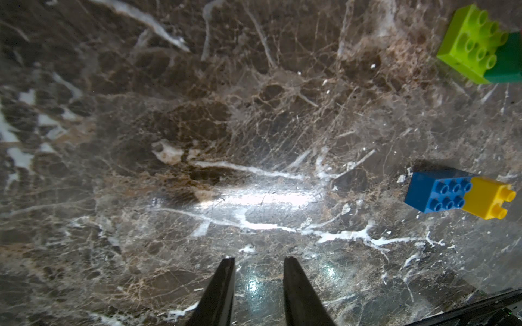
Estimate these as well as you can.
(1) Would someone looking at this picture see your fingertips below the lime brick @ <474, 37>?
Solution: yes
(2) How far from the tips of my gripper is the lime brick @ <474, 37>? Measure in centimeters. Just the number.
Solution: 21.7
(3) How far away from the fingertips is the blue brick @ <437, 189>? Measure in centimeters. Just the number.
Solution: 17.4
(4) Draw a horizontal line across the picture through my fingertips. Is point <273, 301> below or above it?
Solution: below
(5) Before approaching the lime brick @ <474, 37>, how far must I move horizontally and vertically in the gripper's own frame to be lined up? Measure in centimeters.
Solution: 16.2 right, 10.5 up
